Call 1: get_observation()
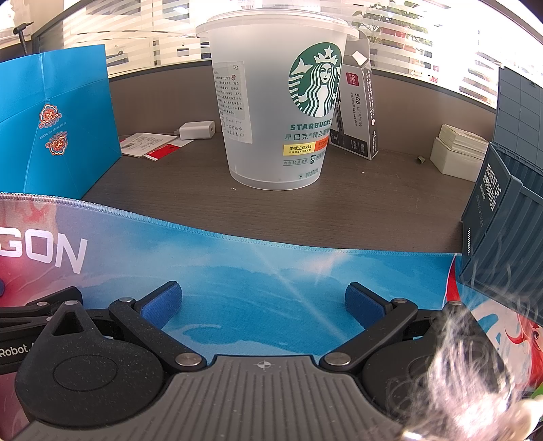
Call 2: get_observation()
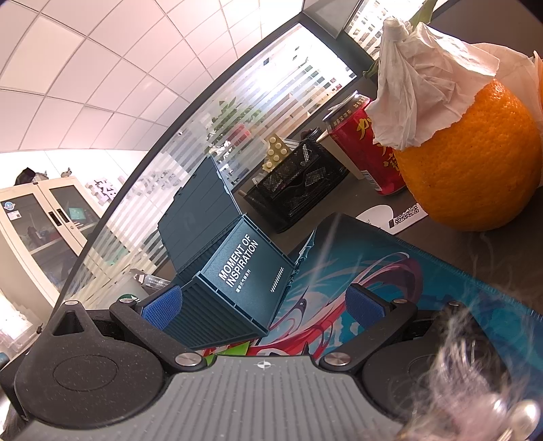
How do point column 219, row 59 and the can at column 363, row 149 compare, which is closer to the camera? the can at column 363, row 149
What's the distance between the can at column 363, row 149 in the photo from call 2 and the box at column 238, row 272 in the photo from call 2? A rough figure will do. 7 inches
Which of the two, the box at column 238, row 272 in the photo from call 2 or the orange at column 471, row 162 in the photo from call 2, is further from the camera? the box
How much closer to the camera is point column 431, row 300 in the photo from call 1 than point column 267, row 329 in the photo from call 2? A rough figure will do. 4 inches
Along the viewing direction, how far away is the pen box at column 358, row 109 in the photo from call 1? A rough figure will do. 11 inches
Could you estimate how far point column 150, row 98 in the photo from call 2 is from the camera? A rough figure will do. 117 inches
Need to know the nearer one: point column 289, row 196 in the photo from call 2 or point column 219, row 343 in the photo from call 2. point column 219, row 343 in the photo from call 2
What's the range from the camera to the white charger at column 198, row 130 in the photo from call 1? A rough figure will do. 15 inches
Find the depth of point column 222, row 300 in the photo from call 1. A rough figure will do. 6 inches
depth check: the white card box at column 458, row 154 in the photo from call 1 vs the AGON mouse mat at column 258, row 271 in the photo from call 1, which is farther the white card box
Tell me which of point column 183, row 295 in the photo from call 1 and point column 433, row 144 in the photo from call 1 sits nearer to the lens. point column 183, row 295 in the photo from call 1
